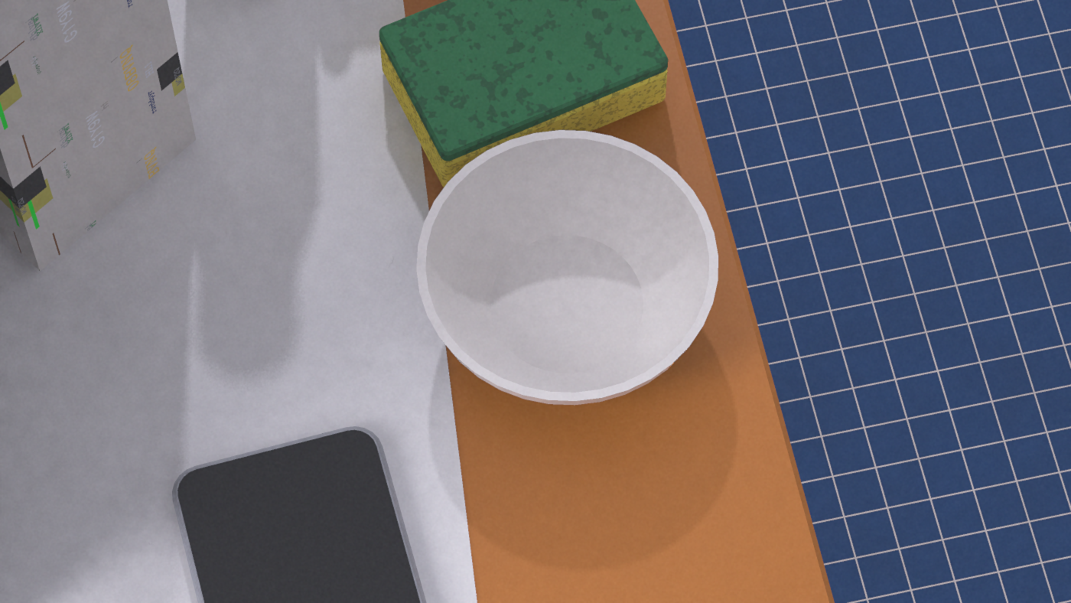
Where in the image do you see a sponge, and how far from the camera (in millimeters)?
[518,71], 1075 millimeters

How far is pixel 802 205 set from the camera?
192.6 cm

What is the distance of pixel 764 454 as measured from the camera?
1045mm

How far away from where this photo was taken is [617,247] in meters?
1.072

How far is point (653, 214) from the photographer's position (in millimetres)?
1063

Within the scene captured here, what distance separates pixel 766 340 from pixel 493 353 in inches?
33.45

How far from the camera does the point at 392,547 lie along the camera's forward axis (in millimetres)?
1021

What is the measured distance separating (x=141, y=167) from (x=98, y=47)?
0.286 feet

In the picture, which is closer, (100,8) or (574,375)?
(100,8)

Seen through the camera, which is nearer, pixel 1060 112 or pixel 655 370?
pixel 655 370

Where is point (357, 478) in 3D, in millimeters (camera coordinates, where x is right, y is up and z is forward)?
(-58, -58, 1032)

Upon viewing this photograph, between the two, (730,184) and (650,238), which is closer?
(650,238)

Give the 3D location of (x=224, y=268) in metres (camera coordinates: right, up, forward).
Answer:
(-0.106, 0.011, 1.074)

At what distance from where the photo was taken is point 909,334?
1.889 meters

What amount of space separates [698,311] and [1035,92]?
3.195 ft

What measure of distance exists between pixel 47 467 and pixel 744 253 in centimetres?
92.0

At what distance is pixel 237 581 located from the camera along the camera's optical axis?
40.01 inches

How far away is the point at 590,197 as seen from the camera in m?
1.071
